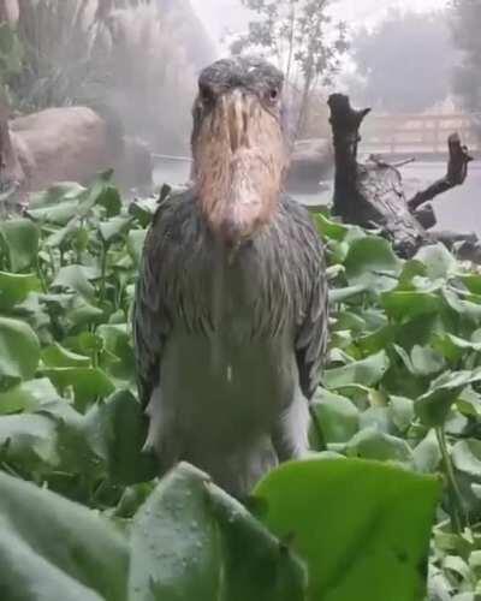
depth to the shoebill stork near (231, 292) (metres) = 3.82
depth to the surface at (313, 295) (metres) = 4.11
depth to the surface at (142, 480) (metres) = 4.04
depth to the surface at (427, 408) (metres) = 4.02
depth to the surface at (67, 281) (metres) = 5.10
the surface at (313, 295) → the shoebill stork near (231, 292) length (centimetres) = 35
